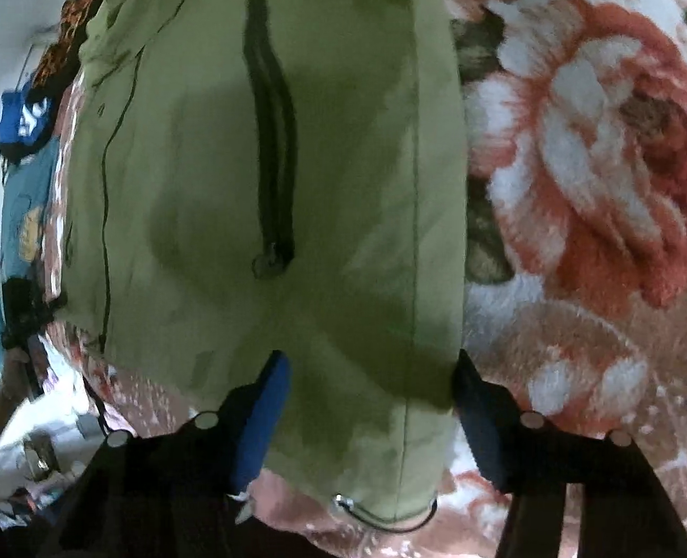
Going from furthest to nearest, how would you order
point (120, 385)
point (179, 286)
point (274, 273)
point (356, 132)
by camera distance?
point (120, 385) → point (179, 286) → point (274, 273) → point (356, 132)

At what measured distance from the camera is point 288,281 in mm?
169

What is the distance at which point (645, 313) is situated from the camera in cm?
7.7

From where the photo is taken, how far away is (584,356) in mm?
93

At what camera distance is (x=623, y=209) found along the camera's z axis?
79 millimetres

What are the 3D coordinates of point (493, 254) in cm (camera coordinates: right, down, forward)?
(5.5, -0.9, 11.0)

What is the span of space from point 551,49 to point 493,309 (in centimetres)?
10.9

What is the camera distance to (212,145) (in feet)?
0.624

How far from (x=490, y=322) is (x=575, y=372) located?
0.040 m

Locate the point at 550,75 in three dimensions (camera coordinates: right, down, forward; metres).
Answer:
(0.077, -0.079, 0.087)

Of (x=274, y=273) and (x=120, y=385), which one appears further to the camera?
(x=120, y=385)

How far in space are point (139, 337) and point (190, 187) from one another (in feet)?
0.452

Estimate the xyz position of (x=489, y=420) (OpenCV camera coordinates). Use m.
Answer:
(0.040, 0.040, 0.079)

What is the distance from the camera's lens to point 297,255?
16.4cm

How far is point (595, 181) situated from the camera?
8.5cm

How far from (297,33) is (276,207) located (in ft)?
0.355

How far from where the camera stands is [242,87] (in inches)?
6.84

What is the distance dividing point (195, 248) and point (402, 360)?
156 millimetres

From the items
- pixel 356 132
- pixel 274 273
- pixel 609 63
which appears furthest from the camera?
pixel 274 273

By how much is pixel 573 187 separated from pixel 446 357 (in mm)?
83

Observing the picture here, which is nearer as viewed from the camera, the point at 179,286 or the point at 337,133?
the point at 337,133

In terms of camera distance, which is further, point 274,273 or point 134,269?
point 134,269

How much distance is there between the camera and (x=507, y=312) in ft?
0.356
